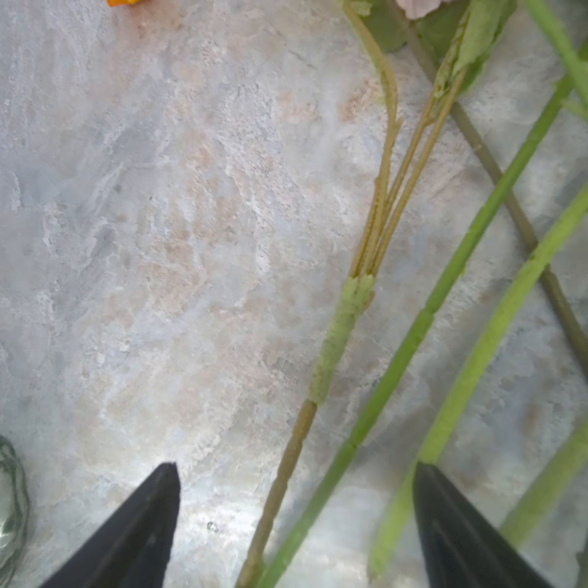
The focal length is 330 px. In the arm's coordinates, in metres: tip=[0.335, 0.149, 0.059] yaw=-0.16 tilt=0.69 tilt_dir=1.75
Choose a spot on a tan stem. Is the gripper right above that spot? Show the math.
Tan stem: pixel (284, 473)
Where the gripper would land: (332, 441)
Gap right in the picture ≈ -0.021 m
Gap up in the picture ≈ -0.014 m
Picture right, in the arm's axes = (cos(yaw), sin(yaw)) = (cos(-0.16), sin(-0.16)) = (0.987, -0.159)
Picture up, in the arm's axes = (-sin(yaw), cos(yaw)) = (0.159, 0.987)
Move = gap right × picture right + gap up × picture up = -0.021 × (0.987, -0.159) + (-0.014) × (0.159, 0.987) = (-0.023, -0.010) m
New position = tip + move = (0.335, 0.149) + (-0.023, -0.010) = (0.312, 0.139) m
Distance to move = √((-0.023)² + (-0.010)²) = 0.025 m
Lined up (within 0.02 m)? 0.025 ≥ 0.02, so no
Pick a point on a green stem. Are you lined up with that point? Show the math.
Green stem: pixel (364, 423)
Where the gripper would land: (332, 441)
Gap right in the picture ≈ 0.014 m
Gap up in the picture ≈ 0.007 m
Picture right, in the arm's axes = (cos(yaw), sin(yaw)) = (cos(-0.16), sin(-0.16)) = (0.987, -0.159)
Picture up, in the arm's axes = (-sin(yaw), cos(yaw)) = (0.159, 0.987)
Move = gap right × picture right + gap up × picture up = 0.014 × (0.987, -0.159) + 0.007 × (0.159, 0.987) = (0.015, 0.005) m
New position = tip + move = (0.335, 0.149) + (0.015, 0.005) = (0.350, 0.154) m
Distance to move = √(0.015² + 0.005²) = 0.016 m
Lined up (within 0.02 m)? 0.016 < 0.02, so yes
